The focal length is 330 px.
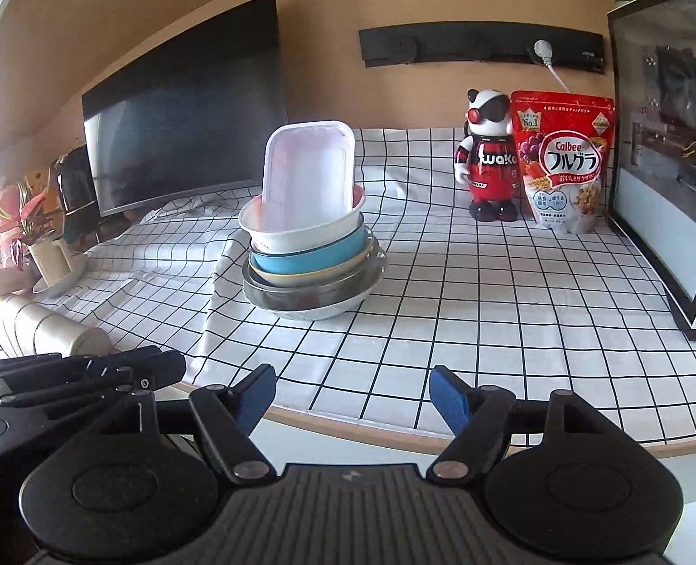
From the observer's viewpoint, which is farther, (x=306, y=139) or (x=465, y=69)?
(x=465, y=69)

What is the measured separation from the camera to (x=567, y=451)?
0.05 metres

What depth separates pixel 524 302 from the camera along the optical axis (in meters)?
0.36

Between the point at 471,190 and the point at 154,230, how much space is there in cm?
68.8

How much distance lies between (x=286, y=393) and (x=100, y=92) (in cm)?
101.6

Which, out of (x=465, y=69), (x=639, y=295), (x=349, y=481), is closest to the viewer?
(x=349, y=481)

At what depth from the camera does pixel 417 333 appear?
34.8 centimetres

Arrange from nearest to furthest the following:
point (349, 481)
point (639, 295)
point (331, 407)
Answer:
point (349, 481) < point (331, 407) < point (639, 295)

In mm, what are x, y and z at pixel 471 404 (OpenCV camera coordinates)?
(36, 35, 89)

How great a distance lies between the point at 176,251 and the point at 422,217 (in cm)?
48.0

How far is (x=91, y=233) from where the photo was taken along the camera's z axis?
860 mm

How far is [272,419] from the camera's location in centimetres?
27.7

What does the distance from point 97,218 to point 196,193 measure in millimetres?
502

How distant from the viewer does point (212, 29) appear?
1.752 ft

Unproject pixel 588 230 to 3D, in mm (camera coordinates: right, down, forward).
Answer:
(442, -99, 501)

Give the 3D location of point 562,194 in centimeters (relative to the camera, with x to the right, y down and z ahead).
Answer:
(36.6, -15.3, 48.0)

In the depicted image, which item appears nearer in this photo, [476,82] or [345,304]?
[345,304]

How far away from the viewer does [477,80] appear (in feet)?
1.80

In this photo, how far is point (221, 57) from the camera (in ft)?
1.84

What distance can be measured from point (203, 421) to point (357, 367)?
0.838ft

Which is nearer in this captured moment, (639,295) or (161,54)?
(639,295)

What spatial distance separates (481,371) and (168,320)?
16.32 inches

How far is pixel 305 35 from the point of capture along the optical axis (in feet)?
1.95
